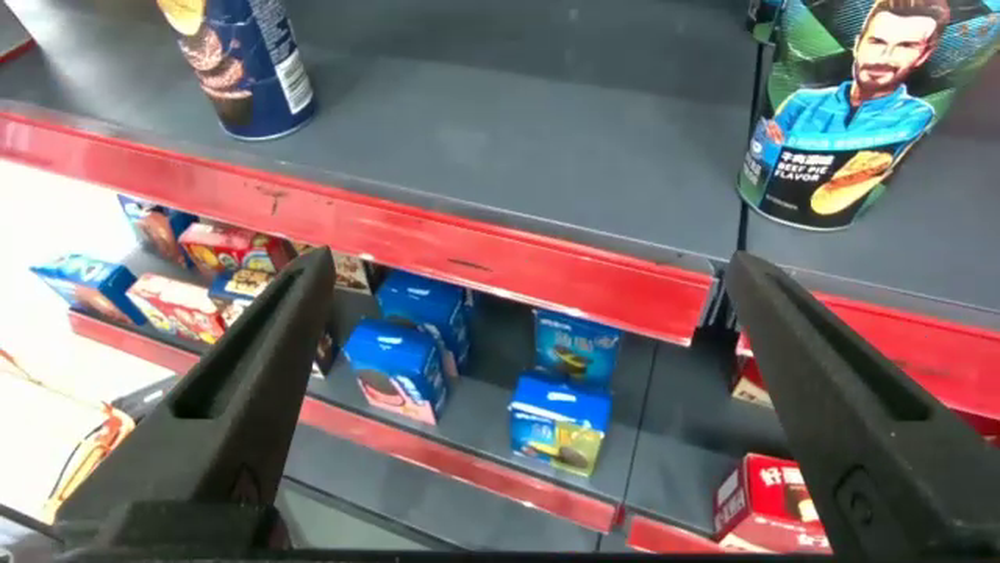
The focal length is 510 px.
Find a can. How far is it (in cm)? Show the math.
Location: (238, 44)
Opposite edges: (198, 79), (292, 32)
Span in the image = √((292 - 198)² + (79 - 32)²) = 105 px
True span ≈ 6.2 cm
Depth = focal length × true span / span in the image = 510 × 6.2 / 105 = 30.1 cm
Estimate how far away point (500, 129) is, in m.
0.326
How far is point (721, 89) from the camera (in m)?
0.338
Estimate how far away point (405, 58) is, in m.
0.391
